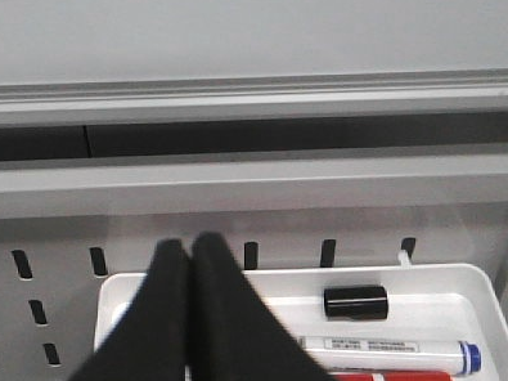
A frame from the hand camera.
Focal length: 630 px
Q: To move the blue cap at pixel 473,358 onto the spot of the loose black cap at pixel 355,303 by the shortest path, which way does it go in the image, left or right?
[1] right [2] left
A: 2
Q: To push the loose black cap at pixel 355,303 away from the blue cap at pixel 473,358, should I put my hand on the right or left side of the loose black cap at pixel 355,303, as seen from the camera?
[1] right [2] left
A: 1
